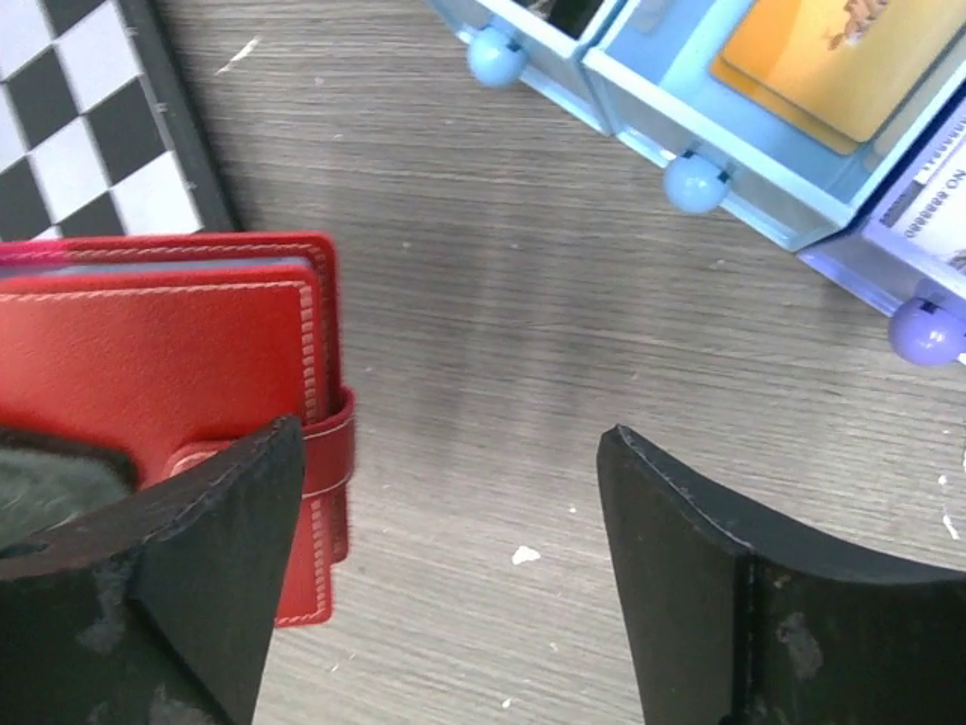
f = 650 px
Input: If the orange-gold credit card near (838, 53) were pushed a little toward the left edge of the frame, would it get farther from the centre?
Output: no
Input: To put the chessboard near (12, 129) at the image centre by sliding the object itself, should it move left or right?
Output: right
Input: Sliding the red card holder near (154, 340) straight sideways out of the frame, which way is the longer trip, left or right?
Output: right
Input: Which word, left or right, makes 'the orange-gold credit card near (838, 53) is not to the ___ of the gripper' true from the camera's view?
Output: left
